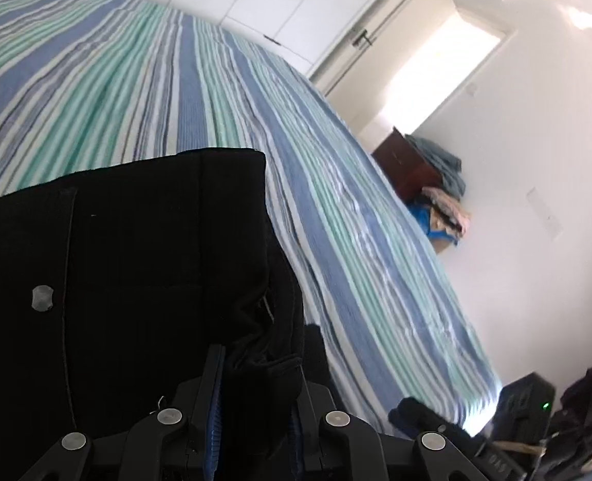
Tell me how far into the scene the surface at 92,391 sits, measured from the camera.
Somewhere near 5.1 inches.
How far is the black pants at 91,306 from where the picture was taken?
I'd estimate 5.7 inches.
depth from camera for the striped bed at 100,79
It's roughly 16.7 inches from the lens.
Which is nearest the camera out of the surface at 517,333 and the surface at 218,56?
The surface at 218,56.
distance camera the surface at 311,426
The camera is 2.8 inches from the surface at 311,426.
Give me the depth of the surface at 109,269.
Depth: 6.0 inches.
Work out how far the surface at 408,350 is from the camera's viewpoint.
Roughly 18.2 inches from the viewpoint.
